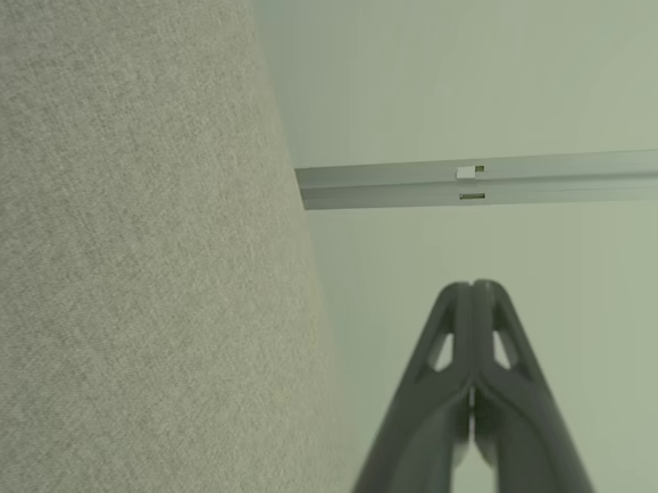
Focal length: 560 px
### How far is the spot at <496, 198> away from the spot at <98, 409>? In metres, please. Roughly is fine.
The spot at <98, 409> lies at a distance from the spot at <496, 198> of about 0.60 metres.

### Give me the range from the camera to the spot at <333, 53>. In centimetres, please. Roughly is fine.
Measured from the camera, the spot at <333, 53> is 69 centimetres away.

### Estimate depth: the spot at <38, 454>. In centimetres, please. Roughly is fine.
Looking through the camera, the spot at <38, 454> is about 19 centimetres away.

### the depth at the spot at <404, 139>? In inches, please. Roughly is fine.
The spot at <404, 139> has a depth from the camera of 28 inches.

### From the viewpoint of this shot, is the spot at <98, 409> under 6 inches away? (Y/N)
N

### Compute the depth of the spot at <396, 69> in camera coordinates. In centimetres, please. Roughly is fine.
The distance between the lens and the spot at <396, 69> is 67 centimetres.

